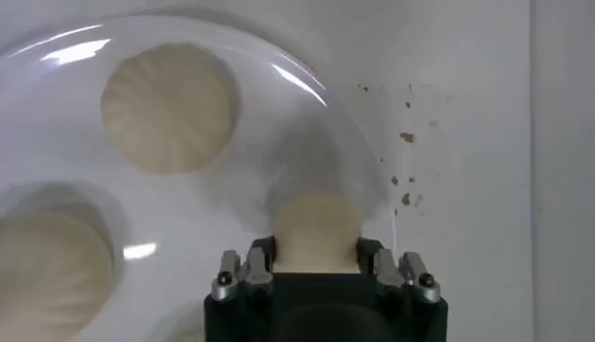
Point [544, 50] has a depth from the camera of 31.7cm.
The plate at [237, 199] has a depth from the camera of 22.8cm.
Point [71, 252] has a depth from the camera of 18.0cm.
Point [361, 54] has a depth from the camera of 26.3cm.
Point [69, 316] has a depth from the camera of 17.6cm.
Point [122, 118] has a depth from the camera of 19.6cm.
